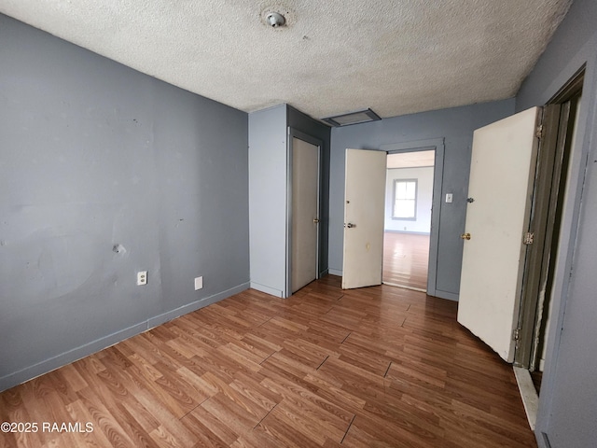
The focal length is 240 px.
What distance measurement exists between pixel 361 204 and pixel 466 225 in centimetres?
127

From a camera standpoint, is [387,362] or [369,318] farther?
[369,318]

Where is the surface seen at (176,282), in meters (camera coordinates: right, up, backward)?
(-1.30, -0.62, -2.52)

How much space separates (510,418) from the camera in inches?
55.1

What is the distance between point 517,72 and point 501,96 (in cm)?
63

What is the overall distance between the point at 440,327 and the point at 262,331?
5.90ft

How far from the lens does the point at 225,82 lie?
2311 millimetres

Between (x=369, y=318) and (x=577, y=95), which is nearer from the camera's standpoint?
(x=577, y=95)

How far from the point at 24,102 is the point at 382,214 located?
371 cm

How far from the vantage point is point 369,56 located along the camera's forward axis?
1837mm

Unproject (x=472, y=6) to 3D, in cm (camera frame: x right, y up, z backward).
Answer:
(98, 123, -133)

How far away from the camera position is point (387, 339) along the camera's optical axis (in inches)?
86.5

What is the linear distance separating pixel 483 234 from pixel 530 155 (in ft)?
2.47

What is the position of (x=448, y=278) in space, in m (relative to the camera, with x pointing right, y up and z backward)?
(1.96, -0.71, -3.09)

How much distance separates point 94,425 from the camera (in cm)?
135

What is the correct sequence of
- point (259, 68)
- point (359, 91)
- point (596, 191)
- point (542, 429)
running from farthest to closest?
point (359, 91) > point (259, 68) > point (542, 429) > point (596, 191)

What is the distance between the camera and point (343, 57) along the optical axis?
6.10ft

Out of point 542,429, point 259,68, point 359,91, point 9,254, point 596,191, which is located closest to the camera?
point 596,191

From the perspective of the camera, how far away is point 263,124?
3.06 m

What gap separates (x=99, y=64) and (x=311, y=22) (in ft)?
5.60

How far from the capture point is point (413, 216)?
8547 millimetres

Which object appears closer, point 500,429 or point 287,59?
point 500,429

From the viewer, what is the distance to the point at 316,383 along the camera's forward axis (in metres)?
1.67
